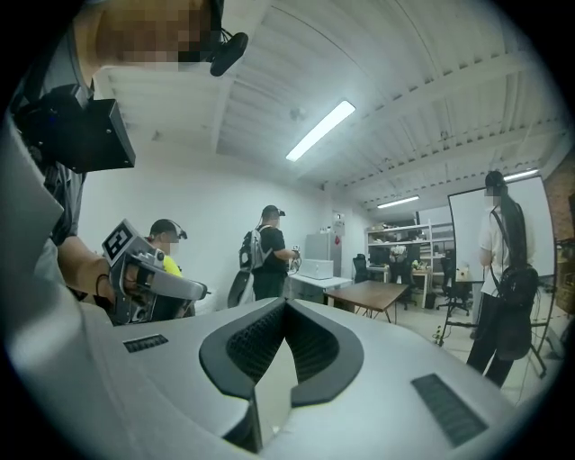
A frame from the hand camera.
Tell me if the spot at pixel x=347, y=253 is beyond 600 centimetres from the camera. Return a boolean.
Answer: false
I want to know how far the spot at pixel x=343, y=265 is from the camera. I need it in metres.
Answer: 3.674 metres
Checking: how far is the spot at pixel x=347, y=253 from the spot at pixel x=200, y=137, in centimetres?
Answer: 472.6 centimetres
